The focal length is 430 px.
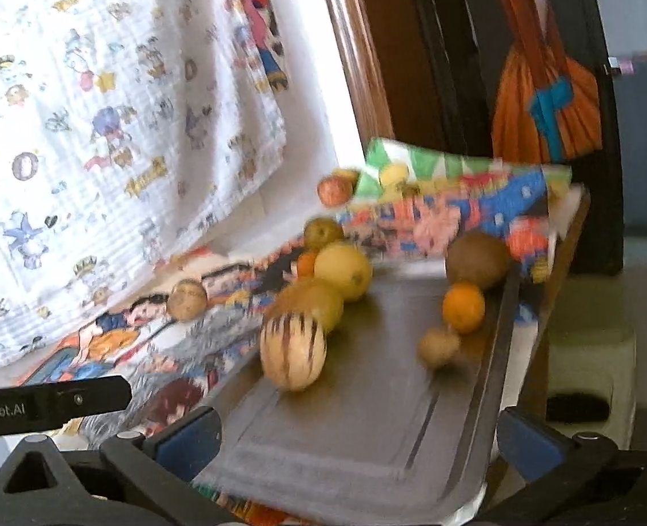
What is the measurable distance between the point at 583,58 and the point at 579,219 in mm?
991

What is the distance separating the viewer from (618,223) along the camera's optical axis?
1.357 metres

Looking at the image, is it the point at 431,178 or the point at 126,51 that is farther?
the point at 431,178

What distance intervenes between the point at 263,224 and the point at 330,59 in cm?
35.6

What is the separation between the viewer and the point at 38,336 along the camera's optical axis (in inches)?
17.13

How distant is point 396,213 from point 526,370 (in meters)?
0.360

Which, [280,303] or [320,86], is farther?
[320,86]

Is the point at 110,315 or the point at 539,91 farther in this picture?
the point at 539,91

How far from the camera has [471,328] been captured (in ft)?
0.978

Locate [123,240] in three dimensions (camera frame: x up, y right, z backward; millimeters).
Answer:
(34, -262, -517)

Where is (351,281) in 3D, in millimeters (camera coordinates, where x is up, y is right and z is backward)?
(-16, 25, -386)

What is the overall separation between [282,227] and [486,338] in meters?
0.489

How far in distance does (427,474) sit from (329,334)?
17.9cm

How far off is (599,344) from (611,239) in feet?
3.202

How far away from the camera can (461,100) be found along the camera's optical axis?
0.912 metres

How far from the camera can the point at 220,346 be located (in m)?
0.390

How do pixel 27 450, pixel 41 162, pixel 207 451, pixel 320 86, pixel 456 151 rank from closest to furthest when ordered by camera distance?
pixel 27 450
pixel 207 451
pixel 41 162
pixel 320 86
pixel 456 151

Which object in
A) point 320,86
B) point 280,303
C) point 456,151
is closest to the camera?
point 280,303

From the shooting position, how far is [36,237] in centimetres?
42.8

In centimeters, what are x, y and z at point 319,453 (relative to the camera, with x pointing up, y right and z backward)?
(-11.1, -0.3, -23.3)

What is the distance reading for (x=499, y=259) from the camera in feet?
1.097

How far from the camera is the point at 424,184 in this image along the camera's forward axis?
72.7 cm

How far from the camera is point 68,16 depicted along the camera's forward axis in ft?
1.383
